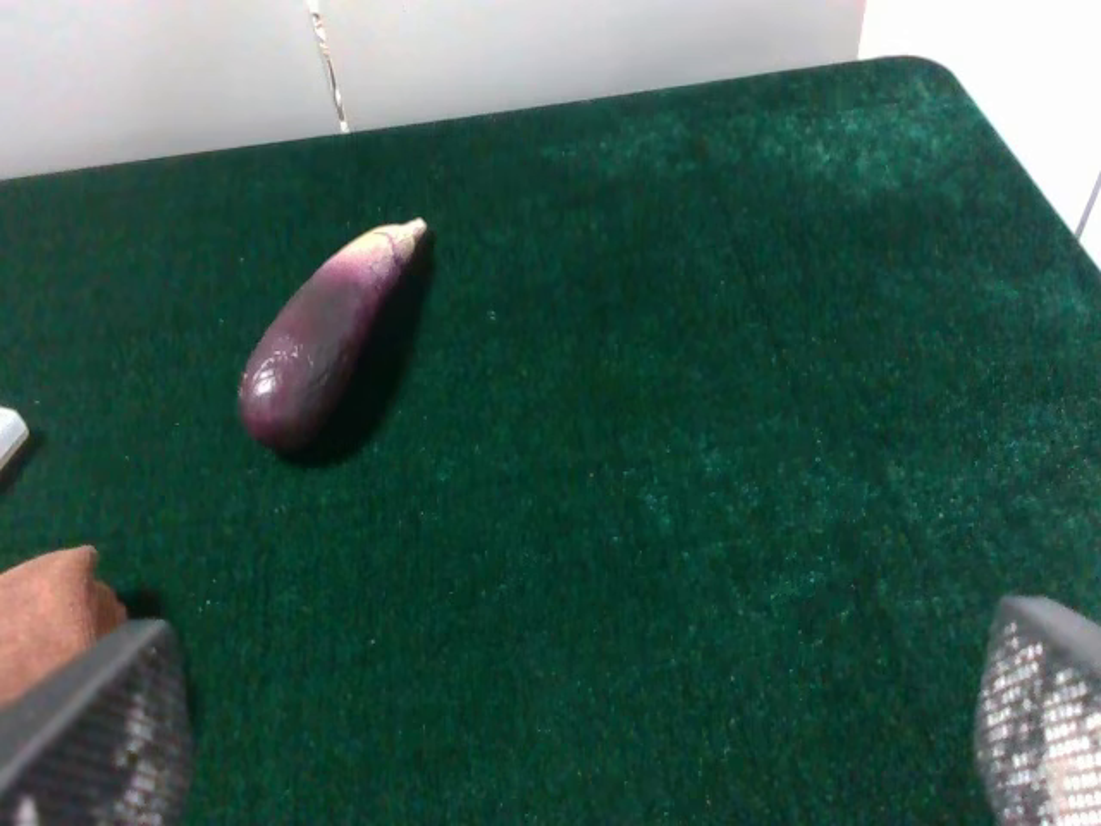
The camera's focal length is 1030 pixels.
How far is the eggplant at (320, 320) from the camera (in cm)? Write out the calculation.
Physical span ≈ 4.0 cm
Edge pixels: (286, 303), (363, 342)
Span in the image = √((363 − 286)² + (342 − 303)²) = 86 px
Distance from the camera = focal length × physical span / span in the image = 1030 × 4.0 / 86 = 47.9 cm
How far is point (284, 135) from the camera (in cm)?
75.6
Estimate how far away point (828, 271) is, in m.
0.55
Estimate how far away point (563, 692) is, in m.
0.40
